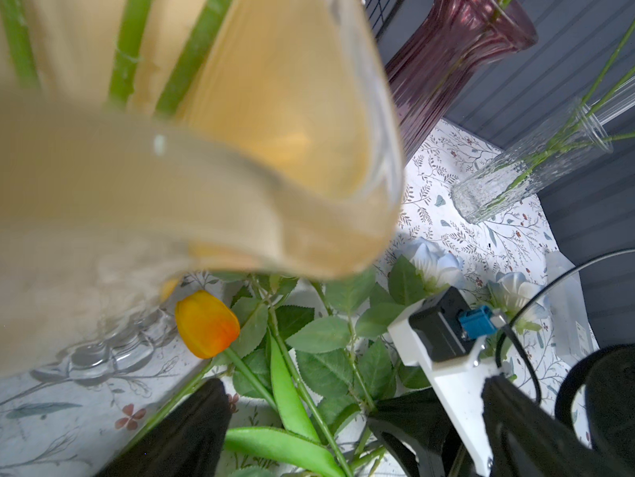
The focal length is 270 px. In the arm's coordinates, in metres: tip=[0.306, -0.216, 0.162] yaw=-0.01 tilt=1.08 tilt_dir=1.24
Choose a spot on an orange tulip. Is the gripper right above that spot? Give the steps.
Orange tulip: at (208, 323)
Spot straight below the gripper: (261, 396)
Error right in the picture ≈ -0.046 m
Error up in the picture ≈ 0.039 m
Picture right, in the arm's axes = (cos(yaw), sin(yaw)) = (cos(-0.01), sin(-0.01)) = (1.000, -0.010)
Picture up, in the arm's axes = (-sin(yaw), cos(yaw)) = (0.010, 1.000)
Move = error right × picture right + error up × picture up = -0.046 × (1.000, -0.010) + 0.039 × (0.010, 1.000) = (-0.046, 0.039) m
Goal = tip + move = (0.306, -0.216) + (-0.046, 0.039) = (0.260, -0.177) m
Distance to move = √((-0.046)² + 0.039²) = 0.060 m
Lined up (within 0.02 m)? 0.060 ≥ 0.02, so no
